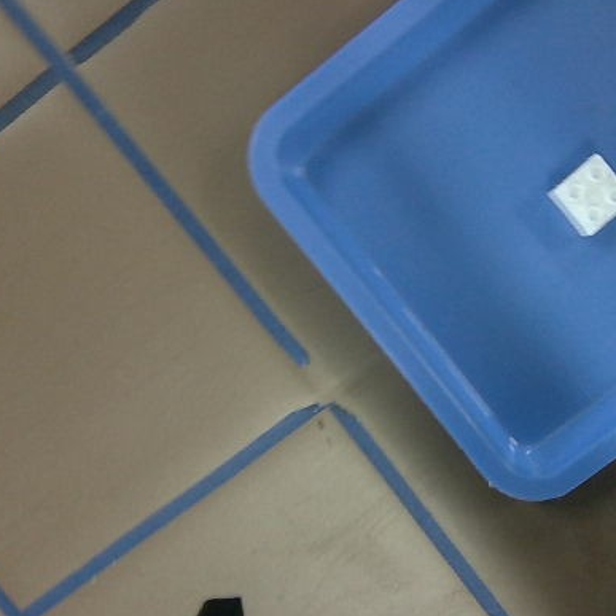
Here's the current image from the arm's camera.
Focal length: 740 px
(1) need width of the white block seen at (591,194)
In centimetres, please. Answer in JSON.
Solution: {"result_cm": 3.5}
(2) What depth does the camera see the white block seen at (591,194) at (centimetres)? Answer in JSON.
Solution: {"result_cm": 41.2}
